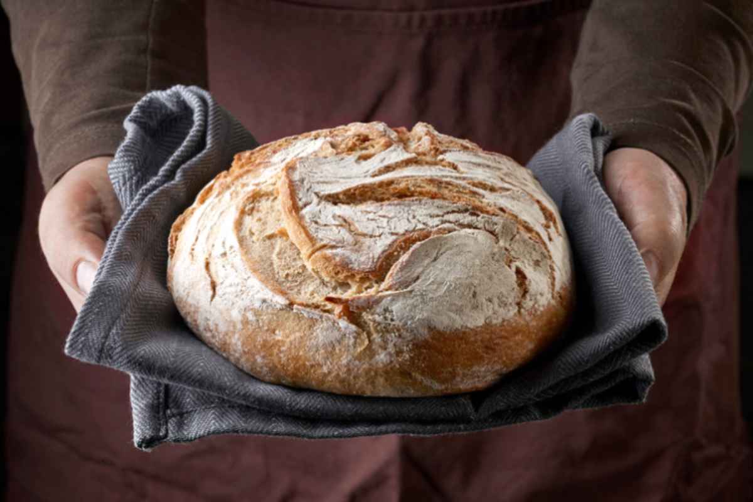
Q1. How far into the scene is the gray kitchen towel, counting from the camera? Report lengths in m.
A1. 0.770 m

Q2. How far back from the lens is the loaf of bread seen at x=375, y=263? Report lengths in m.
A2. 0.772 m

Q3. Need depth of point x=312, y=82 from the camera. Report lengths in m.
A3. 1.118 m

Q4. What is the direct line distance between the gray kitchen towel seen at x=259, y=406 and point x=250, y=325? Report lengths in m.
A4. 0.048 m

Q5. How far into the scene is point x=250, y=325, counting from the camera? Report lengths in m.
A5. 0.779 m

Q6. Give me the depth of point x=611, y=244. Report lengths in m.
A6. 0.825 m

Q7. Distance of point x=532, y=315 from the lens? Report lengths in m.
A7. 0.782 m

